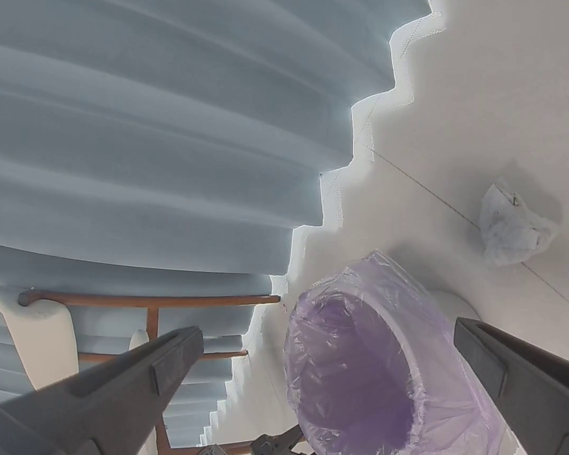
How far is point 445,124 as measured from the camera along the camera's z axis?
440 mm

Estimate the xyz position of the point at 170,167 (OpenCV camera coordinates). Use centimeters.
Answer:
(-23.0, -11.3, 52.5)

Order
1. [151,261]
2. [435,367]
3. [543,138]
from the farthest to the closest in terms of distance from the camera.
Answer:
[151,261]
[543,138]
[435,367]

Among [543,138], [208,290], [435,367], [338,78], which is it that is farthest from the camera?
[208,290]

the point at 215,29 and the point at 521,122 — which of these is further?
the point at 215,29

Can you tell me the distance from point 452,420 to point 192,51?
0.635 m

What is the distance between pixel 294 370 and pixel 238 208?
34.1 centimetres

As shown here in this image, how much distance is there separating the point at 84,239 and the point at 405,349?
648mm

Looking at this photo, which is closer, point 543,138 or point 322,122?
point 543,138

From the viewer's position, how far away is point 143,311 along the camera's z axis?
2.691ft

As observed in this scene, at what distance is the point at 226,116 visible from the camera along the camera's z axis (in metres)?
0.460

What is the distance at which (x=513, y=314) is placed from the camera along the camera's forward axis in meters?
0.312

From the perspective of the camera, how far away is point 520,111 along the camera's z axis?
313 mm

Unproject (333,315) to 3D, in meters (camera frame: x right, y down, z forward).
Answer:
(0.064, 0.120, 0.361)

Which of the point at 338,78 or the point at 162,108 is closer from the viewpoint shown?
the point at 162,108

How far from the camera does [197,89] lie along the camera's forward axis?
0.429m

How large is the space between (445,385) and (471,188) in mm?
335

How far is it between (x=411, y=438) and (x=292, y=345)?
0.207 metres

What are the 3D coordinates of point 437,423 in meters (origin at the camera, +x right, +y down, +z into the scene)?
(0.127, 0.180, 0.192)

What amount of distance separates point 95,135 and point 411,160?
24.69 inches

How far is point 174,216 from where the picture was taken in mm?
657

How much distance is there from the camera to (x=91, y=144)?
45.2cm

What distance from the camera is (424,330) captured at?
223mm
